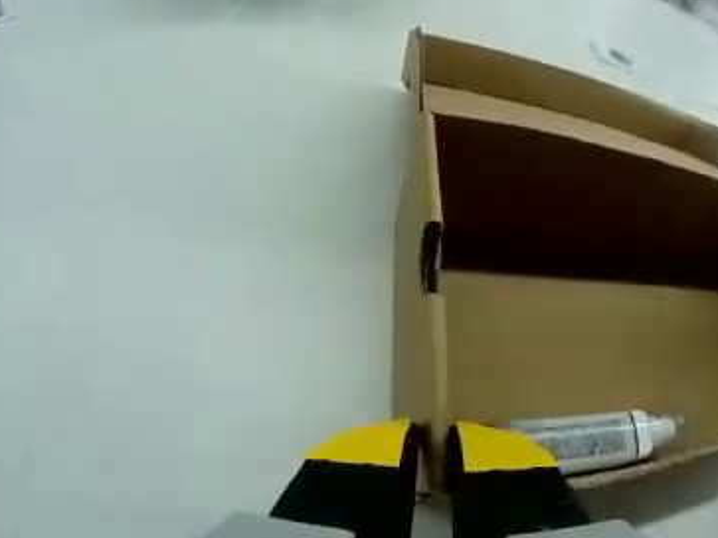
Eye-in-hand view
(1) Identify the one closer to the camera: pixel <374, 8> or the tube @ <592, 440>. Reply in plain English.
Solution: Comparing pixel <374, 8> and the tube @ <592, 440>, the smaller distance from the camera belongs to the tube @ <592, 440>.
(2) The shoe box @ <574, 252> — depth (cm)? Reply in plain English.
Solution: The shoe box @ <574, 252> sits 24.0 cm from the camera.
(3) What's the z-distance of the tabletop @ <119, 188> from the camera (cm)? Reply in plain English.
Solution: The tabletop @ <119, 188> lies at roughly 25.3 cm from the camera.
